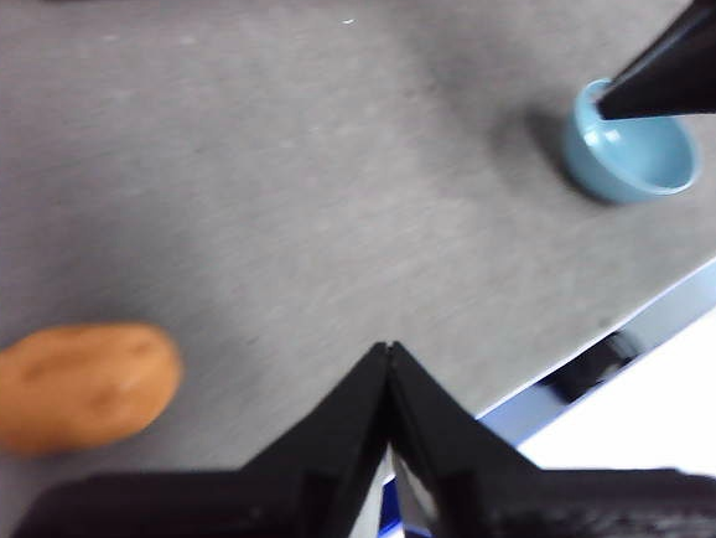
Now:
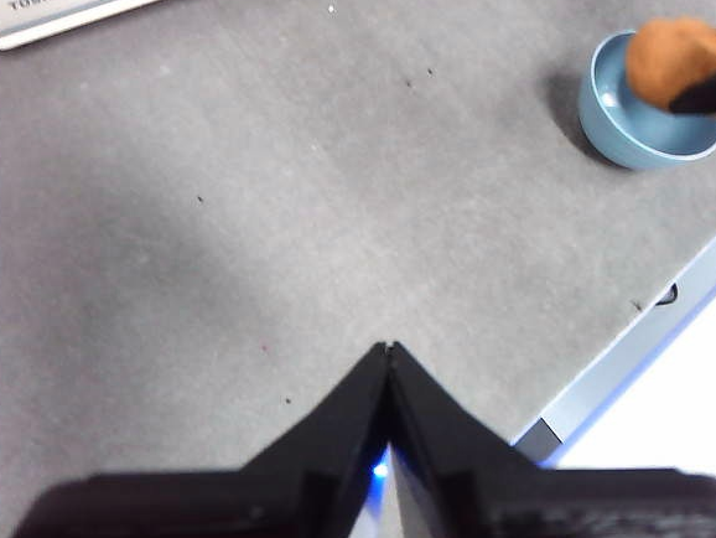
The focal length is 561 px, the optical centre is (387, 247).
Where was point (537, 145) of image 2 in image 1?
[521, 167]
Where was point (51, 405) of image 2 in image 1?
[12, 306]
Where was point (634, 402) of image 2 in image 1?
[592, 411]
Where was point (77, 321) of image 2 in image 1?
[56, 235]
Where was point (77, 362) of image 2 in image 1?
[47, 271]
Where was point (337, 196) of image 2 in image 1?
[329, 174]
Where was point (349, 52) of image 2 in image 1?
[359, 59]
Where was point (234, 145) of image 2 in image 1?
[239, 113]
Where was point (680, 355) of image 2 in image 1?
[640, 376]
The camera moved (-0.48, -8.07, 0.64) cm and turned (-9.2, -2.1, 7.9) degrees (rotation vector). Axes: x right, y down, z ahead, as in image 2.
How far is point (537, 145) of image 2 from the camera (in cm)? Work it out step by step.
Match in image 1: (521, 167)
Lens distortion: small
With the camera's turn undone = (521, 167) rotated by (9.2, 2.1, -7.9) degrees = (529, 51)
Shift in y = 51 - 145 = -94 px
Pixels from centre = 51 - 247 = -196 px
Depth = (focal length · move down - pixels from centre · move ahead) / shift = (561 · (-8.07) - (-196) · 0.64) / (-94) = (-4527.27 - (-125.44)) / (-94) = -4401.83 / (-94) = 46.8 cm
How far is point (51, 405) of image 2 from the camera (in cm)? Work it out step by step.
Match in image 1: (12, 306)
Lens distortion: small
With the camera's turn undone = (12, 306) rotated by (9.2, 2.1, -7.9) degrees = (50, 264)
Shift in y = 264 - 405 = -141 px
Pixels from centre = 264 - 247 = 17 px
Depth = (focal length · move down - pixels from centre · move ahead) / shift = (561 · (-8.07) - 17 · 0.64) / (-141) = (-4527.27 - 10.88) / (-141) = -4538.15 / (-141) = 32.2 cm
